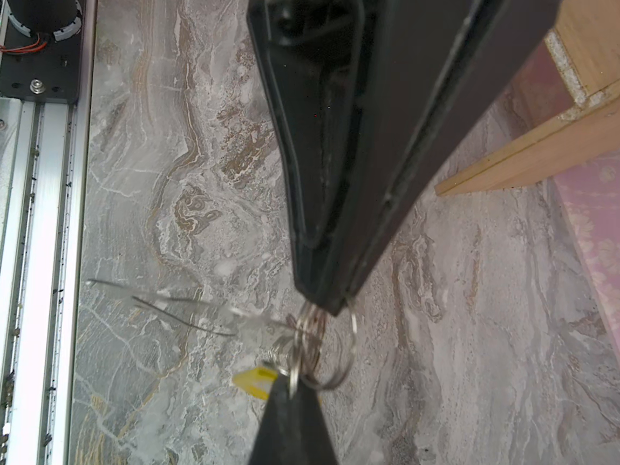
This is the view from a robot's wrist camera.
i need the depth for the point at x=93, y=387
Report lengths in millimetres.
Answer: 320 mm
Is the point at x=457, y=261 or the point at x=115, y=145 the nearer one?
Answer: The point at x=115, y=145
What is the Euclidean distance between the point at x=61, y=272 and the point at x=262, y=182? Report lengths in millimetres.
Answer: 220 mm
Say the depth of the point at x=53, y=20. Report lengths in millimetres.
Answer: 341 mm
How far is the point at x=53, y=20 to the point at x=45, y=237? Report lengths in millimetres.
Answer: 210 mm
